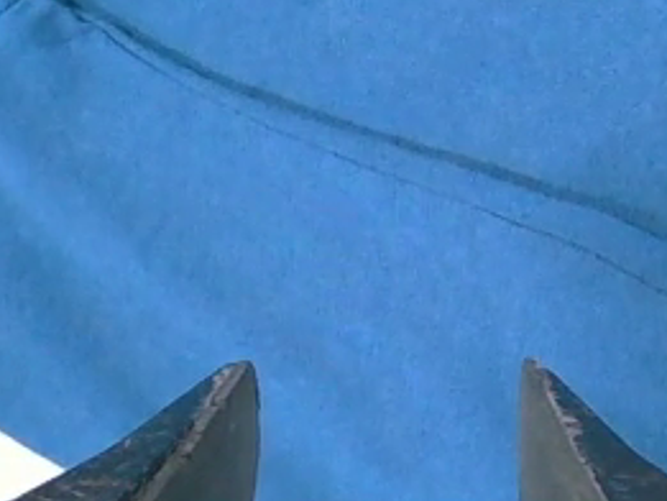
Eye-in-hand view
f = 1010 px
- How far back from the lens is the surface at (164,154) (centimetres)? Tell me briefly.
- The distance from the camera to the surface at (164,154) is 25.8 centimetres.
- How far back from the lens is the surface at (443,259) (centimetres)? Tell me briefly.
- The distance from the camera to the surface at (443,259) is 23.4 centimetres.
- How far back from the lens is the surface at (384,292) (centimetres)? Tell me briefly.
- The distance from the camera to the surface at (384,292) is 24.1 centimetres.
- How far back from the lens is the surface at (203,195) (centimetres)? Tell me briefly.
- The distance from the camera to the surface at (203,195) is 25.6 centimetres.
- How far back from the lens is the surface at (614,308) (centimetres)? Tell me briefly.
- The distance from the camera to the surface at (614,308) is 21.9 centimetres.
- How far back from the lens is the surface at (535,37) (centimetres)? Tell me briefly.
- The distance from the camera to the surface at (535,37) is 22.0 centimetres.
